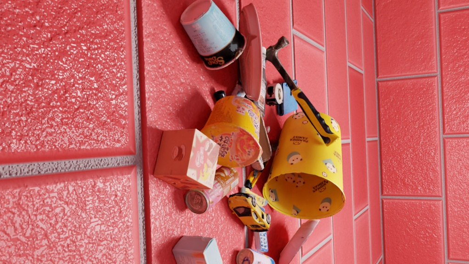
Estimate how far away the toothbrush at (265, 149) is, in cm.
118.3
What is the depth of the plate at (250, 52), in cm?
101.3
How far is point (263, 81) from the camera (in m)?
1.135
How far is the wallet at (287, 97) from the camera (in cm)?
137.1
